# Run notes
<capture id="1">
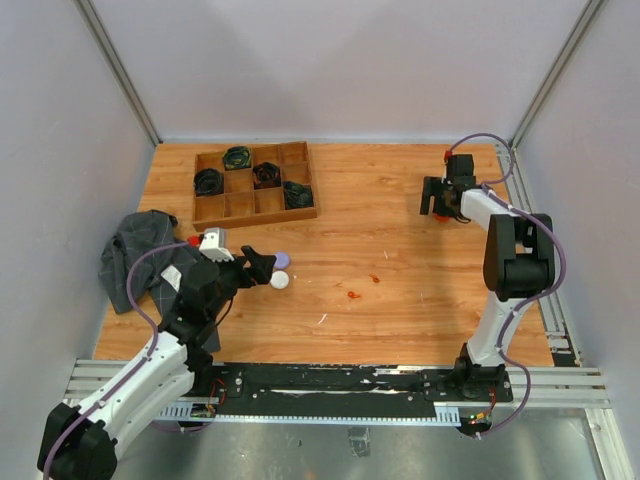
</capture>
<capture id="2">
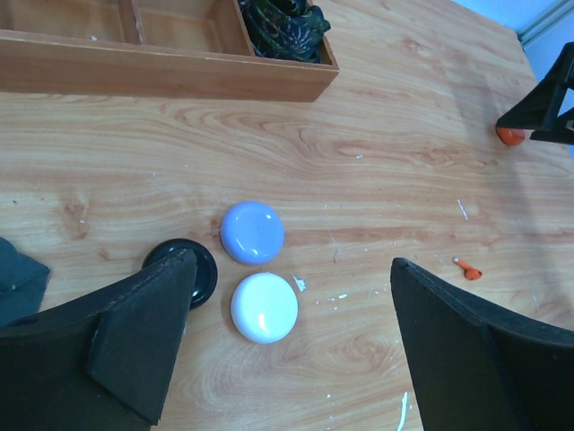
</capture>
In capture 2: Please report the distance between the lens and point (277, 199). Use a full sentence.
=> The z-distance from the camera to point (277, 199) is 0.304 m.
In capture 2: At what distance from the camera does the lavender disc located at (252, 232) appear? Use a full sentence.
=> The distance from the camera to the lavender disc located at (252, 232) is 0.260 m.
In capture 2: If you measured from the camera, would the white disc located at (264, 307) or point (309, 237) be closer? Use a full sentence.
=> The white disc located at (264, 307) and point (309, 237) differ in depth, and the closer of them is the white disc located at (264, 307).
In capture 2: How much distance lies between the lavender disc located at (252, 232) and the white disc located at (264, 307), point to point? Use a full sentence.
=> The distance from the lavender disc located at (252, 232) to the white disc located at (264, 307) is 0.055 m.
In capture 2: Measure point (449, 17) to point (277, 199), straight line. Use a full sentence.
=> The segment joining point (449, 17) and point (277, 199) has a length of 0.534 m.
